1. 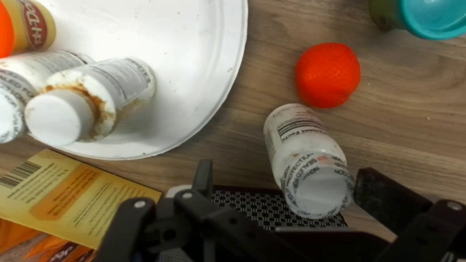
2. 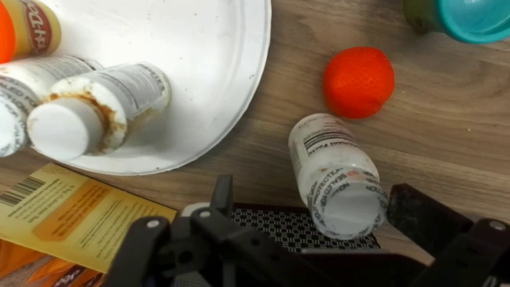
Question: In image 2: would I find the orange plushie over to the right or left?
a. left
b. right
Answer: b.

